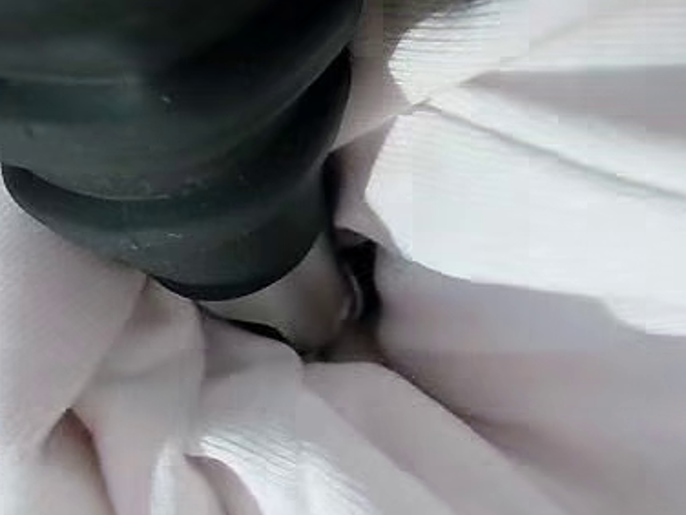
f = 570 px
The camera depth at point (24,172) is 65 mm.
The estimated depth of point (73,238) from the camera is 65 mm.
Point (150,240) has a depth from the camera of 63 mm.
